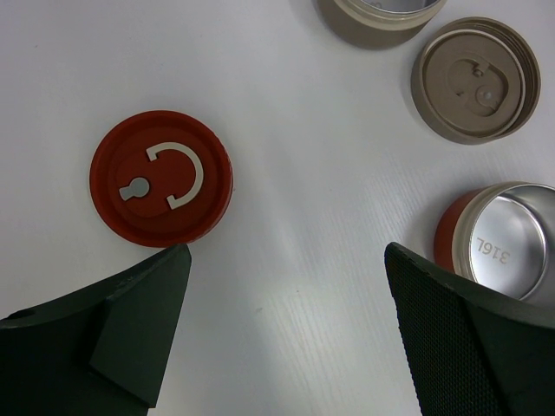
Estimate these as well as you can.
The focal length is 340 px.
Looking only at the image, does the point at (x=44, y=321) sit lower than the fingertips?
yes
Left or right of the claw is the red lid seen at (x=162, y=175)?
left
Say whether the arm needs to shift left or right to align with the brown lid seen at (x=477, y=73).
right
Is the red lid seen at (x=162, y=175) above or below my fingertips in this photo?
above
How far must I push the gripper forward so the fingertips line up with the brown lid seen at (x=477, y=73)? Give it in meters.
0.223
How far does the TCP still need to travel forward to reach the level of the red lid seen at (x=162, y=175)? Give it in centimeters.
11.7
